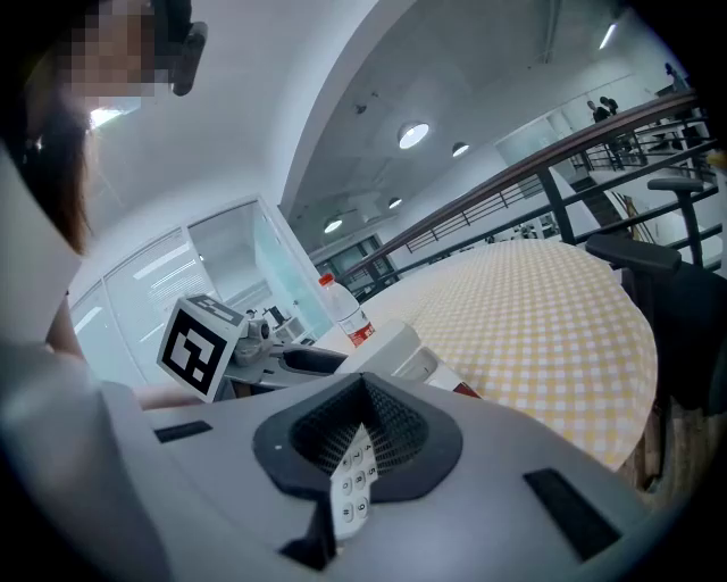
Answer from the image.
1. please estimate depth for the spot at [490, 312]
(Unit: meters) Number only.
0.28
2. What's the z-distance of the spot at [300, 287] from the camera? (Unit: meters) Number only.
2.09
3. Range to the spot at [352, 329]? (Unit: meters) Number only.
0.36
4. Please estimate how far the spot at [352, 329] lies from the spot at [300, 287]. (Unit: meters) Number only.
1.89
5. What's the camera's distance to the spot at [495, 310]? (Unit: meters) Number only.
0.27
